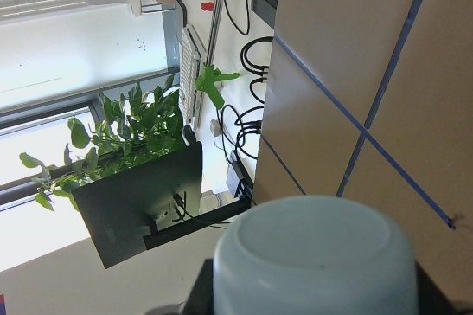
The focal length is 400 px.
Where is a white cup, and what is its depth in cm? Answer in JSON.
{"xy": [310, 266], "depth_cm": 9.9}
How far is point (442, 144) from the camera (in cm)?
42.9
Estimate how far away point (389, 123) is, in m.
0.490
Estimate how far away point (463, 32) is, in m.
0.367
